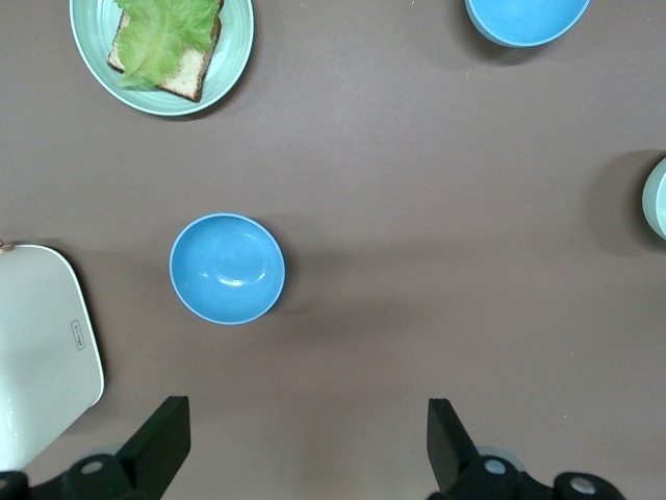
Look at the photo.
estimated width of the blue bowl at (227, 260): 13.3 cm.
the plate at (96, 20) camera distance: 44.7 cm.
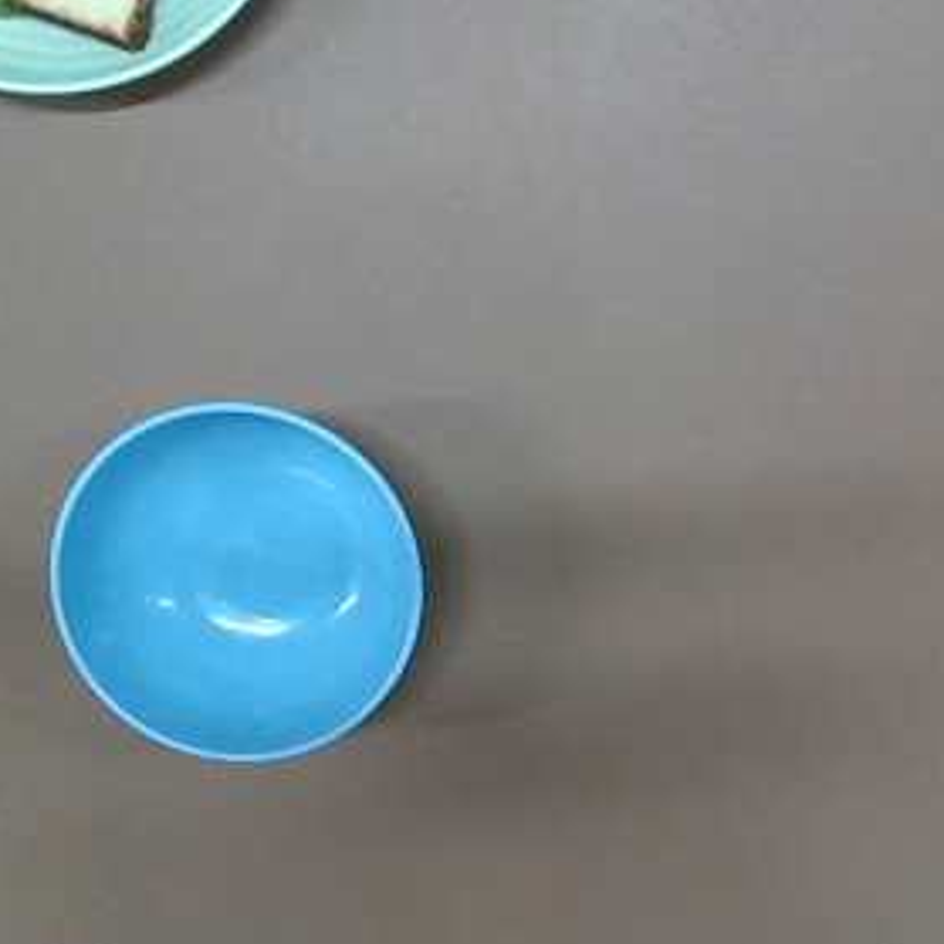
the blue bowl at (235, 559) camera distance: 50.8 cm.
